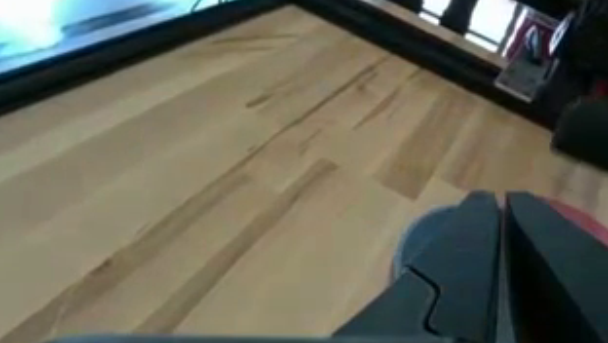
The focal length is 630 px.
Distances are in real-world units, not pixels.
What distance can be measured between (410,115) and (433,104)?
5.4 cm

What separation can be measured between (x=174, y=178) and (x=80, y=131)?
0.075 meters

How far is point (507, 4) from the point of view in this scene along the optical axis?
1.083m

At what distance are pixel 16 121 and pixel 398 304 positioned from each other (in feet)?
1.485

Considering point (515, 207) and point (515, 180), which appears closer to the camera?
point (515, 207)

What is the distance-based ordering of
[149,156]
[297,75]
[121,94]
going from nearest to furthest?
[149,156]
[121,94]
[297,75]

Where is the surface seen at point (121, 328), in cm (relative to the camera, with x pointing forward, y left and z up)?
(35.9, 9.1, -8.0)

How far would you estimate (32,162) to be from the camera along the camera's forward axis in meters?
0.442

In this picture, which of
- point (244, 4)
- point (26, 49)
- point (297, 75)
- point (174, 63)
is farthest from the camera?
point (26, 49)

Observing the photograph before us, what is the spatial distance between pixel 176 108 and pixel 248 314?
214mm

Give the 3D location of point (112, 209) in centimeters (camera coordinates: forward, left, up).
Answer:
(42.7, 11.6, -2.2)

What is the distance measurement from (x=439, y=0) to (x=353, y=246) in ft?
2.483

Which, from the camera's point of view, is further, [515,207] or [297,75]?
[297,75]

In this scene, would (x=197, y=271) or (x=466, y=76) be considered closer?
(x=197, y=271)

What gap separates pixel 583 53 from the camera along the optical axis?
66.2 cm

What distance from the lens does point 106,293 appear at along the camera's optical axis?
37.5 cm

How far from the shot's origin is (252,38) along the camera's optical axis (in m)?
0.689

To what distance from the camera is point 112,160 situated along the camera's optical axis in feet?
1.526

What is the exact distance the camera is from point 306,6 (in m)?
0.815

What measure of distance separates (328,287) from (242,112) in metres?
0.203

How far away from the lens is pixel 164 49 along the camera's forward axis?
0.611 metres

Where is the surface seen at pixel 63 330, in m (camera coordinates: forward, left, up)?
(0.351, 0.116, -0.078)

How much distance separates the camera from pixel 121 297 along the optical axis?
37.5 cm
